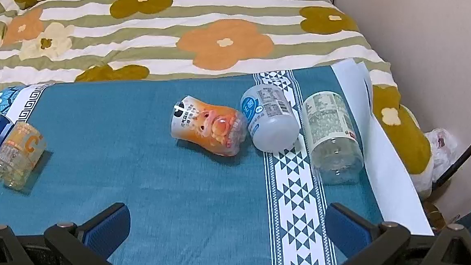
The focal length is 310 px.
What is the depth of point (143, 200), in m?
0.354
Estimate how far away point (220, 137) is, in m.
0.358
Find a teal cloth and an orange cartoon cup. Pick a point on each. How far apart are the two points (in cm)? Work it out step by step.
Teal cloth: at (201, 209), depth ≈ 34.5 cm
Orange cartoon cup: at (217, 128), depth ≈ 35.9 cm
Gap across the image ≈ 9.6 cm
Depth gap = 35.9 - 34.5 = 1.4 cm
Distance = √(gap across the image² + depth gap²) = √(9.6² + 1.4²) = 9.7 cm
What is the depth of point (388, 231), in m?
0.080
